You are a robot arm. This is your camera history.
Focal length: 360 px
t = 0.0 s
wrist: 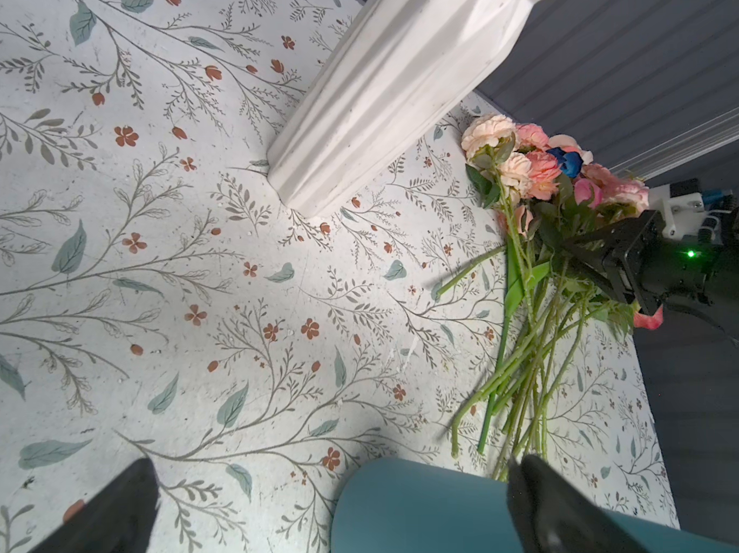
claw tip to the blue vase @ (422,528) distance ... 147 mm
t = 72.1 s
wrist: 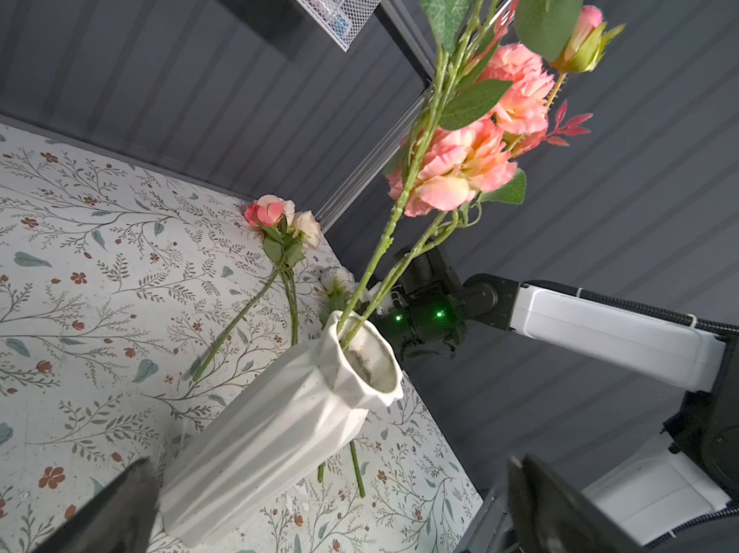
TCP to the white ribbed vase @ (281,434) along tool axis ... 116 mm
